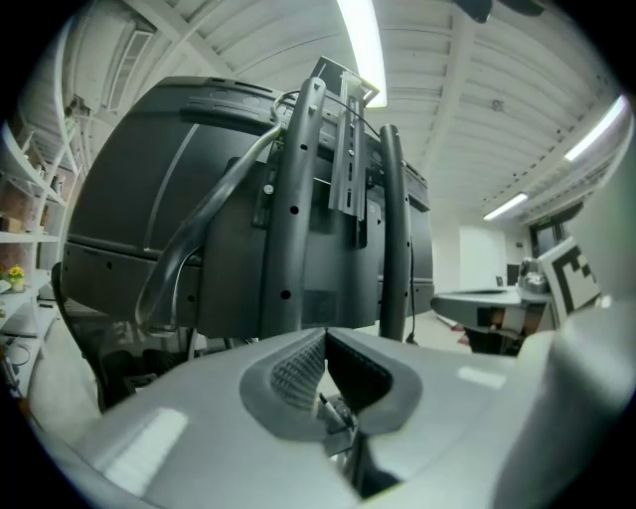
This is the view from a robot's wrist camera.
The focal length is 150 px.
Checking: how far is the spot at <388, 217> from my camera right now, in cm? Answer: about 27.2 centimeters
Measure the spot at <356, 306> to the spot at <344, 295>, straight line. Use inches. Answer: about 1.5 inches
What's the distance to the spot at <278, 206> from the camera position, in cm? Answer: about 16.8 centimeters
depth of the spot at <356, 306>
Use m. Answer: about 0.290 meters
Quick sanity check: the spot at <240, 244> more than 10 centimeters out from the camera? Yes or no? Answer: yes
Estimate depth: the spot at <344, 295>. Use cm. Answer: about 28.1 centimeters
